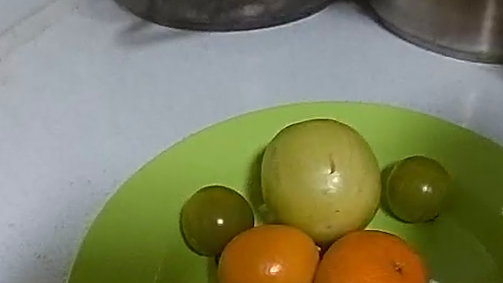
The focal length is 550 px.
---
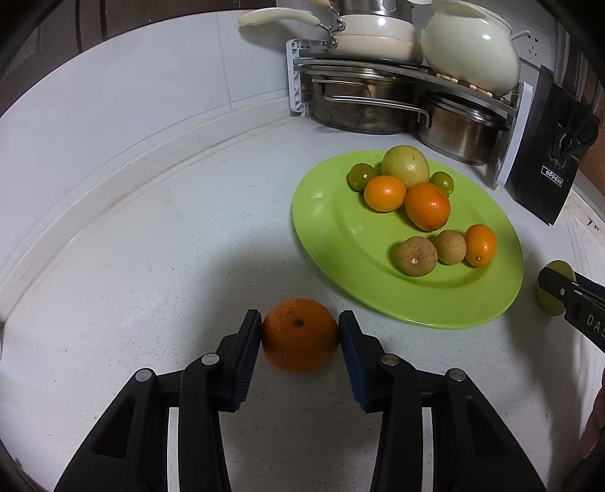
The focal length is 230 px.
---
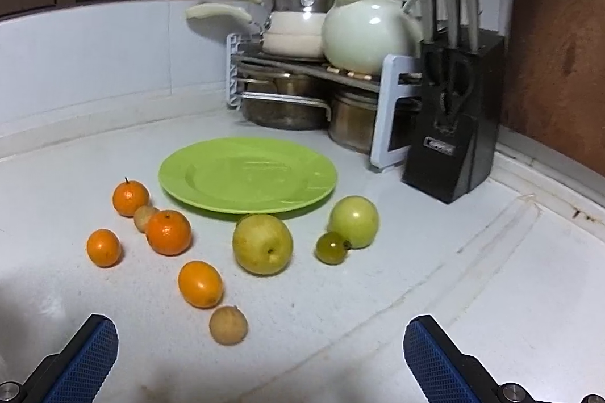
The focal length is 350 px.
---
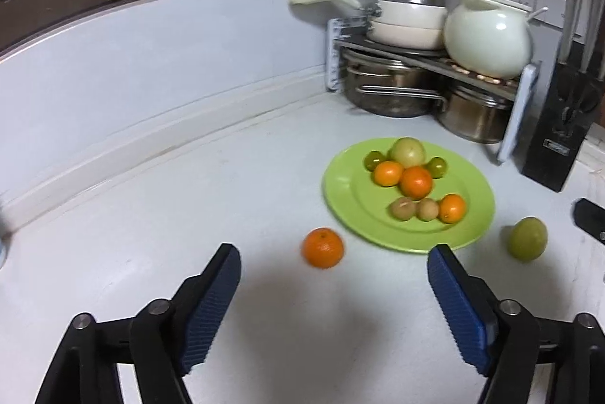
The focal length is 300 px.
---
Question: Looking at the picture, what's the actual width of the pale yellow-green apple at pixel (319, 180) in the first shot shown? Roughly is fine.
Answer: 2 inches

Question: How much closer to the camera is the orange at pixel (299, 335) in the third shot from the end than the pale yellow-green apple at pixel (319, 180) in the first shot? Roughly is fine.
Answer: 4 inches

